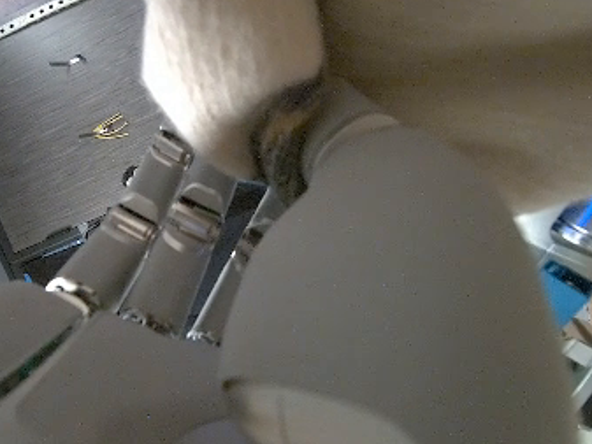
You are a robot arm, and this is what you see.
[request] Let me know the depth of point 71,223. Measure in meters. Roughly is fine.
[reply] ~1.7 m
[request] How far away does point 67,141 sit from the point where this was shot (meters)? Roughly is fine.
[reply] ~1.7 m
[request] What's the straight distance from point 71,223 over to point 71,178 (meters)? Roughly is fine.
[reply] ~0.2 m
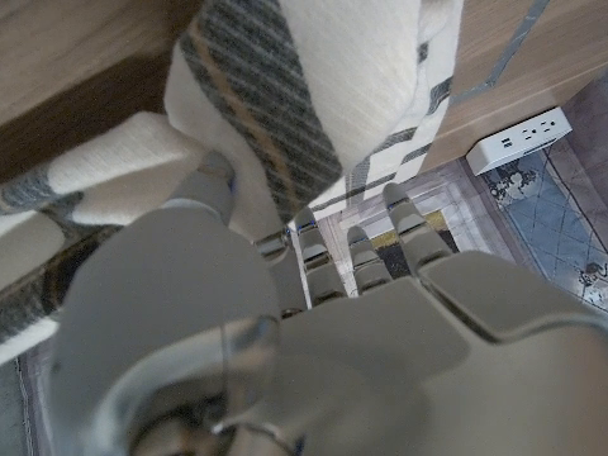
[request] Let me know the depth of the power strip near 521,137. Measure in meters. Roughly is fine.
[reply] ~0.5 m
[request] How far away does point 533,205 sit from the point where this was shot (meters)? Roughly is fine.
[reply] ~0.6 m
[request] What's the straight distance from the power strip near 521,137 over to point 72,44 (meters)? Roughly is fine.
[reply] ~0.6 m
